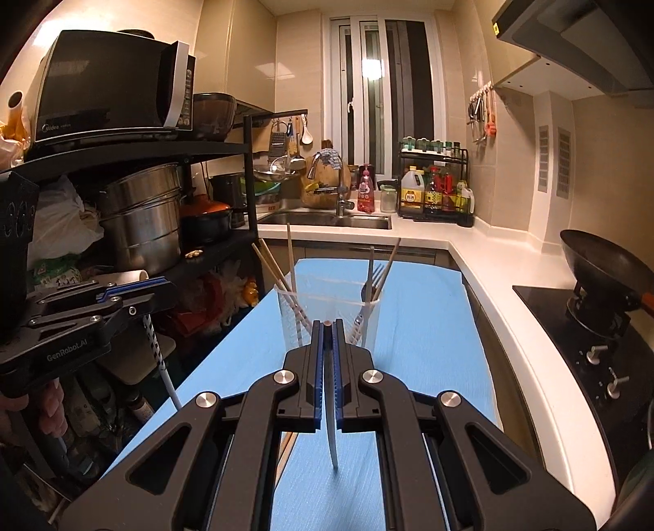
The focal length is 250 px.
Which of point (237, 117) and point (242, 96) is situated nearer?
point (242, 96)

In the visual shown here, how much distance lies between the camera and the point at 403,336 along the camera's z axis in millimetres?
468

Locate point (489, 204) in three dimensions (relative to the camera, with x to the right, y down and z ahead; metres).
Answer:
(0.728, -0.284, 0.927)

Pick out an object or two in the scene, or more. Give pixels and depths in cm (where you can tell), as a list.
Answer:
- cup [327, 302]: 33.6 cm
- sink [327, 220]
- wooden chopstick [332, 441]
- white counter [490, 294]: 50.1 cm
- stove [553, 318]

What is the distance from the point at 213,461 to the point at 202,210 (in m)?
0.90

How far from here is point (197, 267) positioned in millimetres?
691

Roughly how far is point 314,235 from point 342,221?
37.7 cm

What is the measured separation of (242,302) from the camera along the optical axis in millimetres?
1135

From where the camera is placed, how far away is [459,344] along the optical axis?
428 mm

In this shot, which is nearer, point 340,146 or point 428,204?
point 428,204

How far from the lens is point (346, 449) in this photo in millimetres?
256

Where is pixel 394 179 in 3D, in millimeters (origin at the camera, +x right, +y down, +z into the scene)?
(421, -553, 1458)

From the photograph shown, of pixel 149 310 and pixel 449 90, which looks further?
pixel 449 90

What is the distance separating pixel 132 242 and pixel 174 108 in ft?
1.23

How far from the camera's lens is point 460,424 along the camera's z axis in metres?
0.05

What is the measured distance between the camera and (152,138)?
0.46 metres

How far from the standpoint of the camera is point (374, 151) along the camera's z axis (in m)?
1.45

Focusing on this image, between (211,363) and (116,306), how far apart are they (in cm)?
34.4
